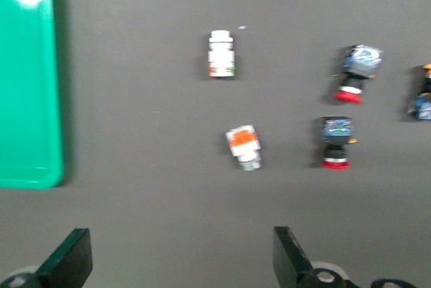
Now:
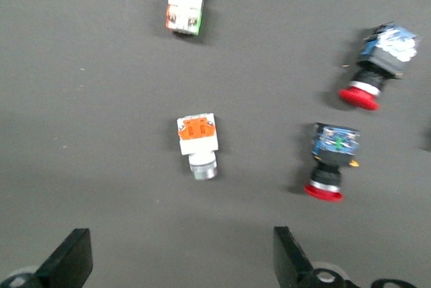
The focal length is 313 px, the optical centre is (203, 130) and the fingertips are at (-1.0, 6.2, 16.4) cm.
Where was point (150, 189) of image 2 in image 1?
[215, 183]
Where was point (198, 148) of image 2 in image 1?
[244, 151]
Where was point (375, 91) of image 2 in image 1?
[356, 91]
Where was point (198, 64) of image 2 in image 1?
[235, 93]
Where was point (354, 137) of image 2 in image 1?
[349, 123]
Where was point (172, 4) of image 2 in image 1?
[212, 61]
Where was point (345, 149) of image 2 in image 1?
[344, 132]
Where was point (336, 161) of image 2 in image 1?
[339, 142]
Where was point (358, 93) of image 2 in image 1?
[345, 94]
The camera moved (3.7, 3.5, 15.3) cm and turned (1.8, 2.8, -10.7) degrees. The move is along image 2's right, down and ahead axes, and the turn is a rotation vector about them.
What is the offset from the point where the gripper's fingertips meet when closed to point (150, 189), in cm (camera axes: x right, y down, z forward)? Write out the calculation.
Same point in image 1: (215, 183)
Lens distortion: small
Corrected for the turn = (215, 183) rotated by (-1.8, -2.8, 10.7) degrees = (189, 193)
Parallax in x = 189 − 150 = 39 px
Pixels from centre = 189 − 203 = -14 px
Depth = (focal length × move right − pixels from centre × move ahead) / parallax = (313 × 3.7 − (-14) × 15.3) / 39 = (1158.1 − (-214.2)) / 39 = 1372.3 / 39 = 35.2 cm
Right of the camera = (x − centre x) × depth / focal length = (150 − 203) × 35.2 / 313 = -6.0 cm
Down from the camera = (y − centre y) × depth / focal length = (189 − 130) × 35.2 / 313 = 6.6 cm
Offset = (right, down, depth) − fingertips = (-6.0, 6.6, 35.2) − (-1.0, 6.2, 16.4) = (-5.0, 0.4, 18.8) cm
Between the fingers? no
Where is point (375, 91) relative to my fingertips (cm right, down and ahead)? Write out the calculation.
Same point in image 1: (356, 91)
Lens distortion: small
Corrected for the turn = (356, 91) rotated by (-1.8, -2.8, 10.7) degrees = (341, 129)
Parallax in y = 129 − 91 = 38 px
Pixels from centre = 129 − 130 = -1 px
Depth = (focal length × move down − pixels from centre × move ahead) / parallax = (313 × 3.5 − (-1) × 15.3) / 38 = (1095.5 − (-15.3)) / 38 = 1110.8 / 38 = 29.2 cm
Right of the camera ≈ 16.2 cm
Down from the camera ≈ -3.7 cm
Offset = (right, down, depth) − fingertips = (16.2, -3.7, 29.2) − (-1.0, 6.2, 16.4) = (17.2, -9.9, 12.8) cm
Between the fingers? no
